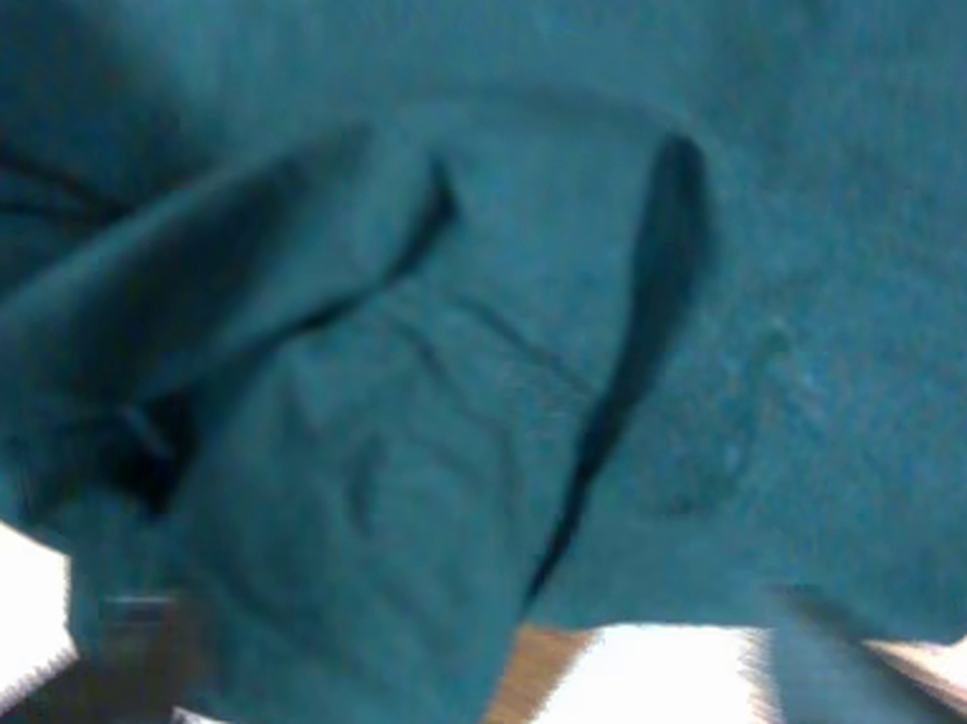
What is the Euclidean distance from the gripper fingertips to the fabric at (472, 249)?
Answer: 13 centimeters
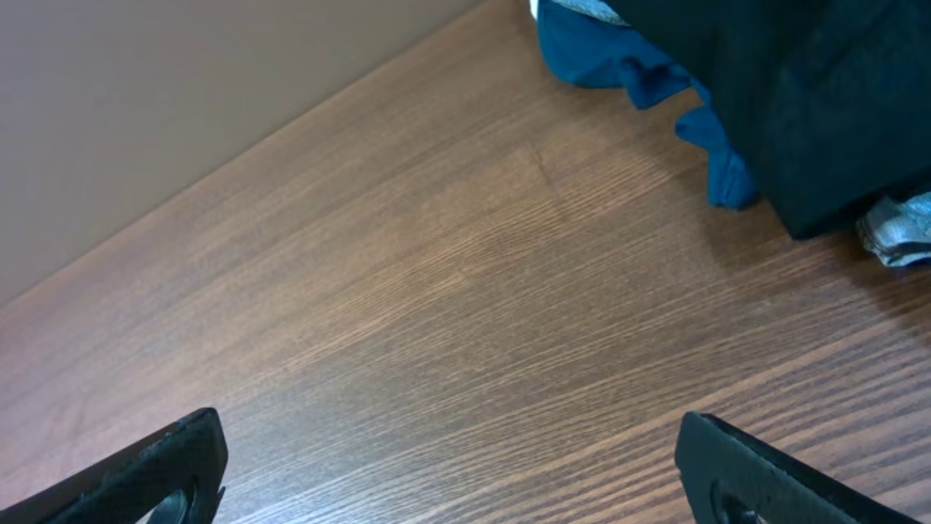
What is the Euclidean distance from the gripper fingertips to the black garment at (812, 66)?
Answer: 21 centimeters
